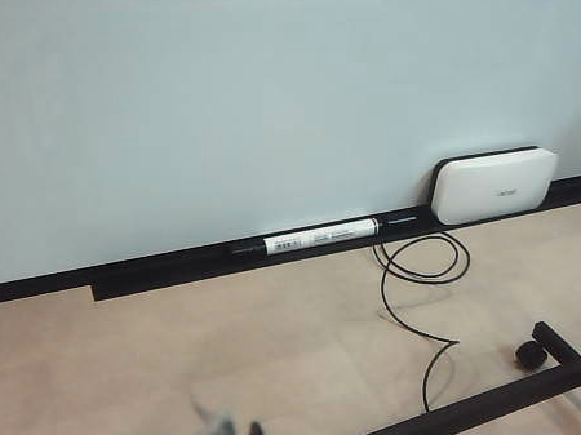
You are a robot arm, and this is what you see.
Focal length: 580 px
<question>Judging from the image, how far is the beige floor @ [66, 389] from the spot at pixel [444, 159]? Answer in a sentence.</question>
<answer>The spot at pixel [444, 159] lies at a distance from the beige floor @ [66, 389] of about 95.5 cm.</answer>
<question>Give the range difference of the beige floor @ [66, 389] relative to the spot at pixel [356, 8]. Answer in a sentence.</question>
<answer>From the viewpoint, the beige floor @ [66, 389] is farther than the spot at pixel [356, 8] by approximately 75.7 cm.</answer>
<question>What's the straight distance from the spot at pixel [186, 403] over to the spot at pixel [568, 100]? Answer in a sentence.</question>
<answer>From the spot at pixel [186, 403] to the spot at pixel [568, 100] it is 90.1 cm.</answer>
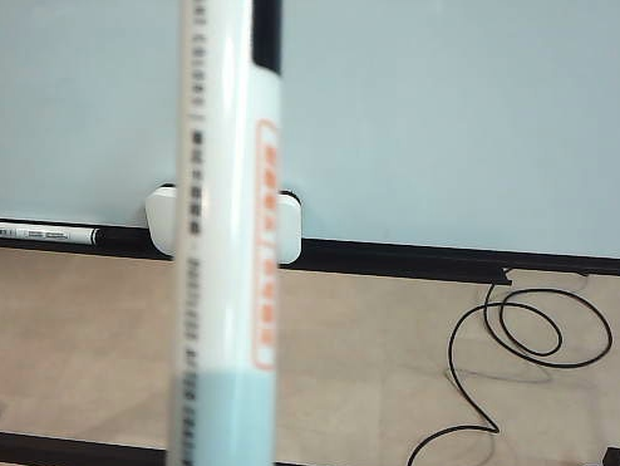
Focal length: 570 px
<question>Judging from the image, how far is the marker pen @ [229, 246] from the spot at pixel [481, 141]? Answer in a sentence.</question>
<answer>The spot at pixel [481, 141] lies at a distance from the marker pen @ [229, 246] of about 37.6 cm.</answer>
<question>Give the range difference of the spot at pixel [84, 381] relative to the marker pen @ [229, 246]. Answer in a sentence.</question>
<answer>From the viewpoint, the spot at pixel [84, 381] is farther than the marker pen @ [229, 246] by approximately 115.2 cm.</answer>
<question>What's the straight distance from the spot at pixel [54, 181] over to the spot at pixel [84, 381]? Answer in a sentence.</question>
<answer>From the spot at pixel [54, 181] to the spot at pixel [84, 381] it is 86.8 cm.</answer>
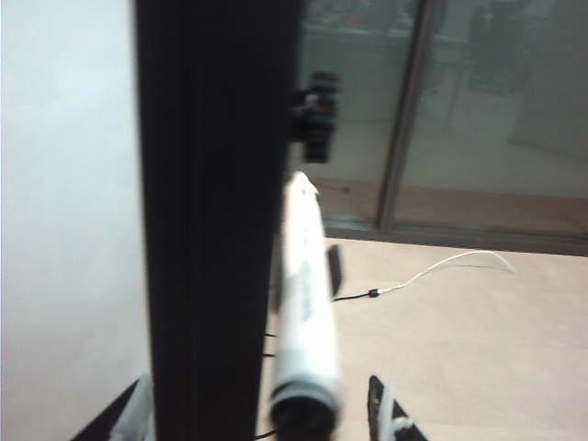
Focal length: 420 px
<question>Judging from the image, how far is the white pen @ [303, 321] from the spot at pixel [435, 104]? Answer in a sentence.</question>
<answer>The spot at pixel [435, 104] lies at a distance from the white pen @ [303, 321] of about 150.3 cm.</answer>
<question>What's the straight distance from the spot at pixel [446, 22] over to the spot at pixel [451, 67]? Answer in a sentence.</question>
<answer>From the spot at pixel [446, 22] to the spot at pixel [451, 67] it is 14.3 cm.</answer>
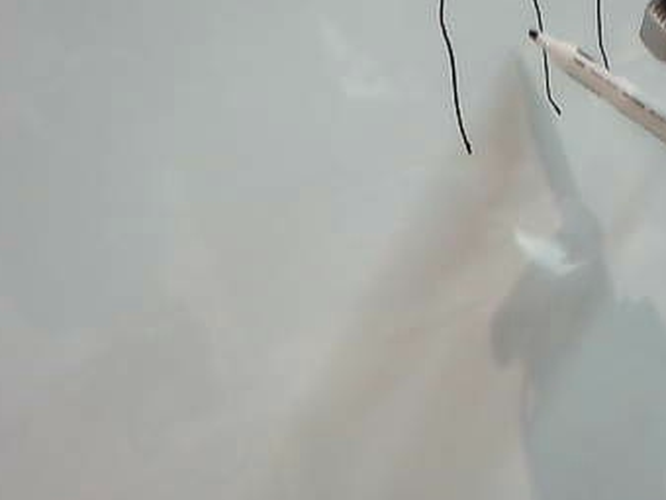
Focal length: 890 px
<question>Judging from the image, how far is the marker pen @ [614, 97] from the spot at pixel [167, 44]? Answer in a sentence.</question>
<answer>The spot at pixel [167, 44] lies at a distance from the marker pen @ [614, 97] of about 24.1 cm.</answer>
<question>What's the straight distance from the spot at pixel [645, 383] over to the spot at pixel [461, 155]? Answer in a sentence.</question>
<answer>From the spot at pixel [645, 383] to the spot at pixel [461, 155] it is 20.3 cm.</answer>
